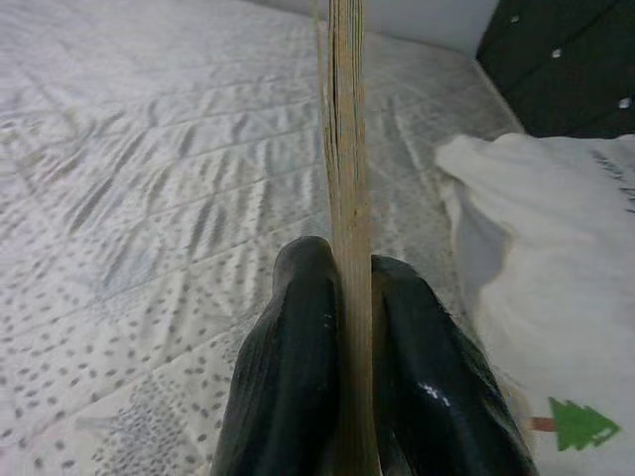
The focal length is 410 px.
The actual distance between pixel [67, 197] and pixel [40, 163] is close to 8.8 cm.
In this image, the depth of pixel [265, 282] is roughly 49.8 cm.
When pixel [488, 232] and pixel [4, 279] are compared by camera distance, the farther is pixel [488, 232].
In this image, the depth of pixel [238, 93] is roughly 81.6 cm.
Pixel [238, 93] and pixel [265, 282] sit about 48.1 cm from each other.
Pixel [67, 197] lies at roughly 52.5 cm from the camera.
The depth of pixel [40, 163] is 56.0 cm.
